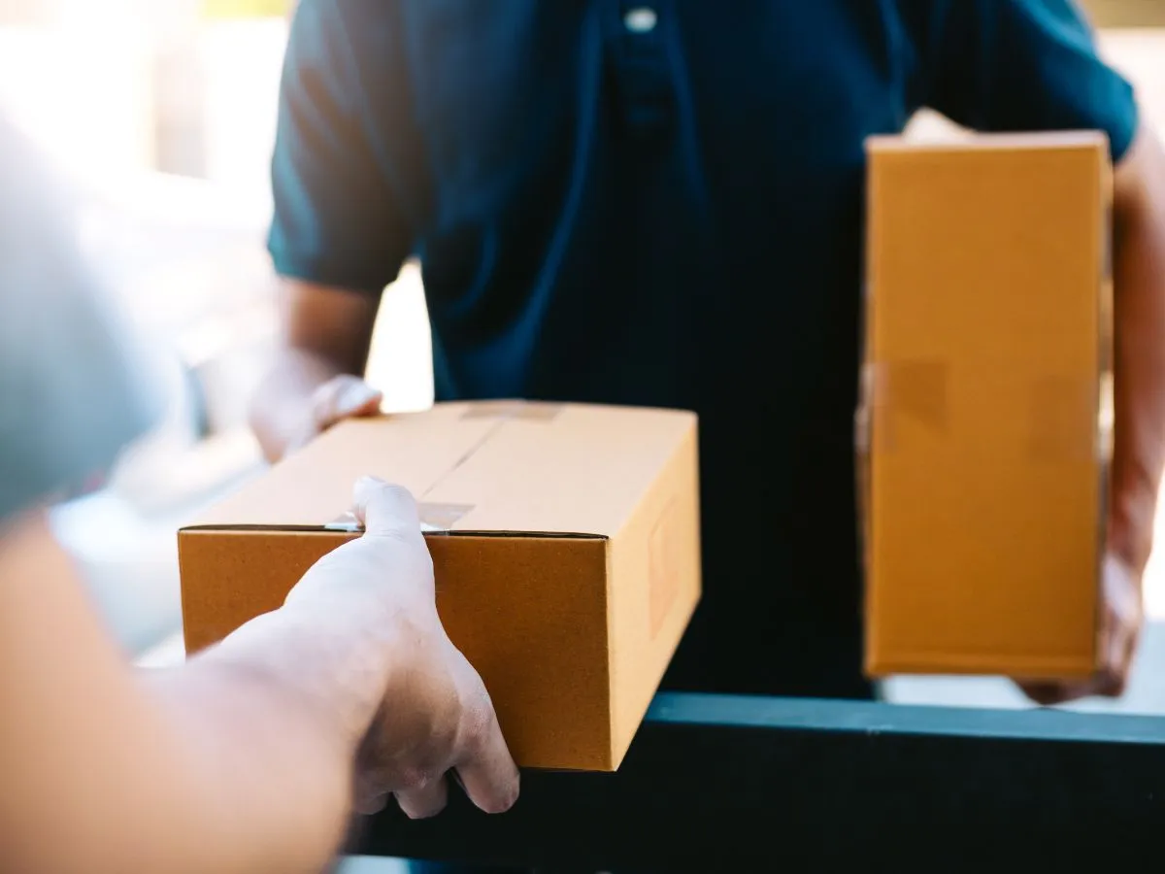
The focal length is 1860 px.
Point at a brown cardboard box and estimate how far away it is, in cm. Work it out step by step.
Position in the image: (984, 403)
Endpoints: (984, 674), (994, 138)
Apparent size = √((994 - 984)² + (674 - 138)²) = 536 px
Physical size ≈ 33.0 cm
Distance = focal length × physical size / apparent size = 1860 × 33.0 / 536 = 114.5 cm
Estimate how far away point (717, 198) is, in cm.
128.7
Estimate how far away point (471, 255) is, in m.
1.345
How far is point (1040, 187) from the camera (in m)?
1.132
